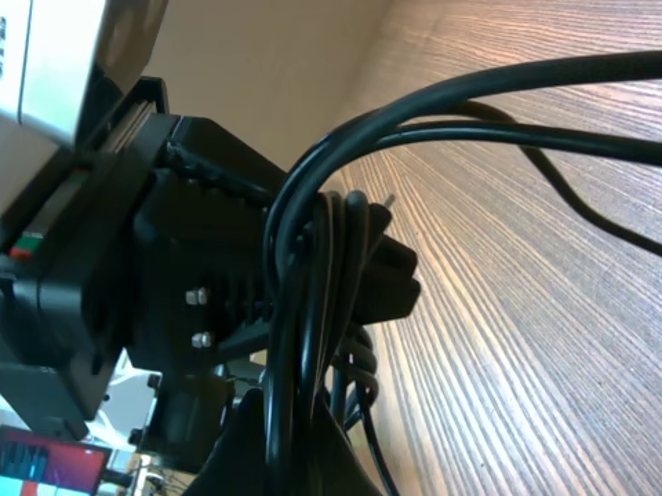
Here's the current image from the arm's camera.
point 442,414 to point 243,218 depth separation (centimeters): 18.5
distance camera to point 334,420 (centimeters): 7.7
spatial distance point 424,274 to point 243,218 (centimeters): 28.1
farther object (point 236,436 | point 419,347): point 419,347
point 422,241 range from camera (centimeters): 39.0
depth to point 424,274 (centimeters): 37.3
